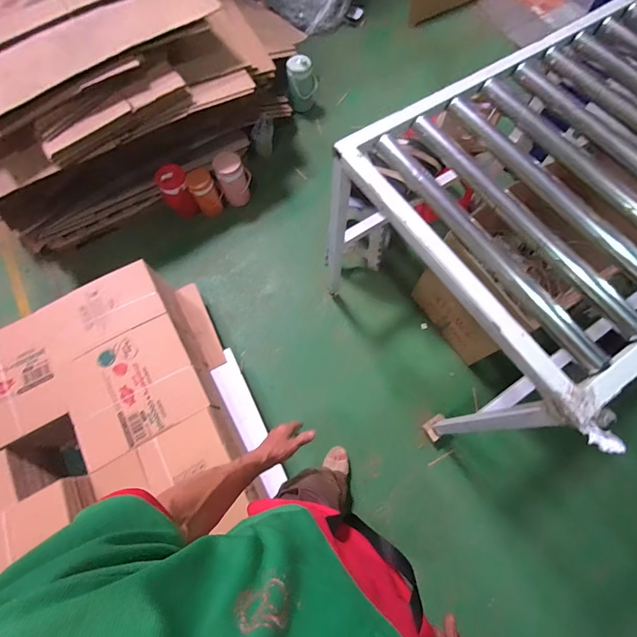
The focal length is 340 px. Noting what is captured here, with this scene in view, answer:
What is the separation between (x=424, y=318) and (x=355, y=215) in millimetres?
578

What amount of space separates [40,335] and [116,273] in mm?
339

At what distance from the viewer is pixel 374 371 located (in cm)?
154.3

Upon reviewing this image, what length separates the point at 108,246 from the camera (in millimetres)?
1738

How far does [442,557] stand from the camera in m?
1.289

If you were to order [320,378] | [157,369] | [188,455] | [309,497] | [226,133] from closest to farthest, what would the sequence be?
[309,497] < [188,455] < [157,369] < [320,378] < [226,133]

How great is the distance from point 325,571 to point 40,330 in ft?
4.537

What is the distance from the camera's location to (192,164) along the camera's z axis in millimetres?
1601

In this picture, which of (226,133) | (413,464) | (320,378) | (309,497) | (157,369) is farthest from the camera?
(226,133)

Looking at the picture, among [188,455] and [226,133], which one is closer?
[188,455]

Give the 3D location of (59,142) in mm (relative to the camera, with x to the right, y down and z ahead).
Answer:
(-968, -656, 1273)

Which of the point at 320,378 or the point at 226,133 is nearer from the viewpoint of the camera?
the point at 320,378

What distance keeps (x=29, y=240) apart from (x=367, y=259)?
1.563 metres

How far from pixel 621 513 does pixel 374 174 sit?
5.502 ft

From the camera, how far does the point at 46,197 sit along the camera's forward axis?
1.423 metres

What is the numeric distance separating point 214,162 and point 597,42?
4.766 feet

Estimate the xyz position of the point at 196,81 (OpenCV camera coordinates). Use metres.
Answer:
(-0.500, -0.970, 1.395)

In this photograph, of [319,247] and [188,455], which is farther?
[319,247]

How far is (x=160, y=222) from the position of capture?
1756 millimetres

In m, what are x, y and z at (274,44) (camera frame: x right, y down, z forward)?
(-0.237, -1.488, 1.855)

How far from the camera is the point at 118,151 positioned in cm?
143.4

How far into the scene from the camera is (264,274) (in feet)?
5.421

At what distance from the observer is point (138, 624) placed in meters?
0.171
